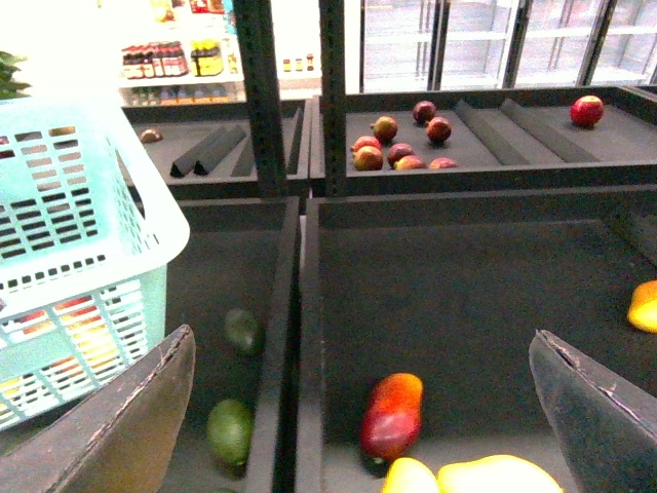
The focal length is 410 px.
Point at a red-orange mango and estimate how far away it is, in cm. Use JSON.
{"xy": [391, 415], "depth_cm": 48.3}
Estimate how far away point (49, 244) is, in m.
0.503
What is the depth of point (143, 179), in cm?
33.5
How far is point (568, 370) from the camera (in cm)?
8.5
